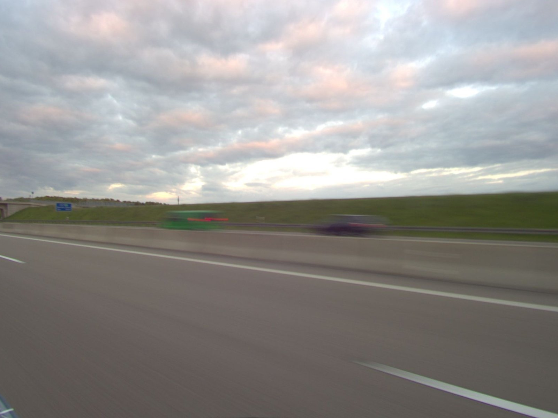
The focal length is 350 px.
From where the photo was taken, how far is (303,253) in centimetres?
990

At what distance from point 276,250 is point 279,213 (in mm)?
30072

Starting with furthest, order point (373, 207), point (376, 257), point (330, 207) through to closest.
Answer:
point (330, 207), point (373, 207), point (376, 257)

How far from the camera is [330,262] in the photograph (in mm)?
9213

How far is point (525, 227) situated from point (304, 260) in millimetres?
22203

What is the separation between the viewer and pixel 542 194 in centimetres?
2725

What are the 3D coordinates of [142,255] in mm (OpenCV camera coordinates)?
(-5079, 1667, 12617)

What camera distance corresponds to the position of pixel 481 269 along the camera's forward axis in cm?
721

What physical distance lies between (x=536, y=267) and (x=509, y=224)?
2231cm

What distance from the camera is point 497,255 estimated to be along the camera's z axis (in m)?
7.12

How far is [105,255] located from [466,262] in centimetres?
1149

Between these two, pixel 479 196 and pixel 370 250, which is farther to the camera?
pixel 479 196

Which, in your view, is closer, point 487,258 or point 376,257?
point 487,258

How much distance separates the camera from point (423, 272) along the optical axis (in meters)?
7.73

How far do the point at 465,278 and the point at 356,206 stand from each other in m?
28.7

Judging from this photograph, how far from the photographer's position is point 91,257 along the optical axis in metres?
12.0

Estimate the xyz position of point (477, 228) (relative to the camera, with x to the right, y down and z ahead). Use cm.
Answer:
(1261, 121, 2324)

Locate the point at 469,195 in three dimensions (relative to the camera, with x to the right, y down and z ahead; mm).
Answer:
(15902, -1056, 30353)

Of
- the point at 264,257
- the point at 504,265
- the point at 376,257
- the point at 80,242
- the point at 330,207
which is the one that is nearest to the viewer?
the point at 504,265

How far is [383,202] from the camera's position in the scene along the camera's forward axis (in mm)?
34378

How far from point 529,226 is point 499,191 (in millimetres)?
5461

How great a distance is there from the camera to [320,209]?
124 feet

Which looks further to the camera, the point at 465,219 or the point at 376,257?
the point at 465,219
